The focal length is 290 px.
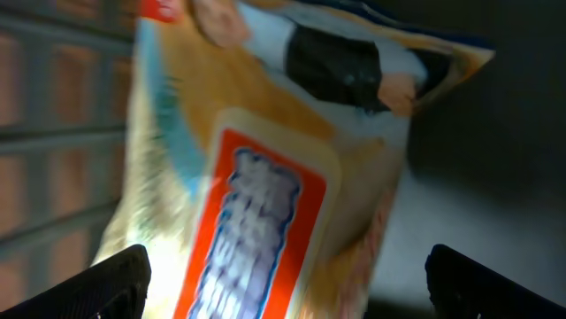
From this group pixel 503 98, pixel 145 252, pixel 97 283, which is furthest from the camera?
pixel 503 98

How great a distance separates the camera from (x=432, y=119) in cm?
12.6

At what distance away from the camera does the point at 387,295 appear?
0.14 metres

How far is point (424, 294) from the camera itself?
0.452ft

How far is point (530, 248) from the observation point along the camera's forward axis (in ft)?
0.41

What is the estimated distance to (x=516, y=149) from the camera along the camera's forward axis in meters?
0.12

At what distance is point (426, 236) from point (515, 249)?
1.43 inches

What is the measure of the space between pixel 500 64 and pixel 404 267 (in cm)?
9.8

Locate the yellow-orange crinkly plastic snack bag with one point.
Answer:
(266, 133)

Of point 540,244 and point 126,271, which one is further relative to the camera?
point 540,244

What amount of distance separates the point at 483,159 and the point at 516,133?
0.053 ft

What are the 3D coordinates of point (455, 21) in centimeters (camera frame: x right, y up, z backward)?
(7.0, 5.7, -11.7)

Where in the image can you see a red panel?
(252, 239)

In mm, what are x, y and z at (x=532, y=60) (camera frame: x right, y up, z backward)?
(98, 39, -112)

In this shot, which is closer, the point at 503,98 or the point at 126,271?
the point at 126,271

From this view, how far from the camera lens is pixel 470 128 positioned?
12.2 cm

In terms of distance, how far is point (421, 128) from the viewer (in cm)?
12.7

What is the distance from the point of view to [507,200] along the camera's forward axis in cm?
12.3

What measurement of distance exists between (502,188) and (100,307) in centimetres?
15.3
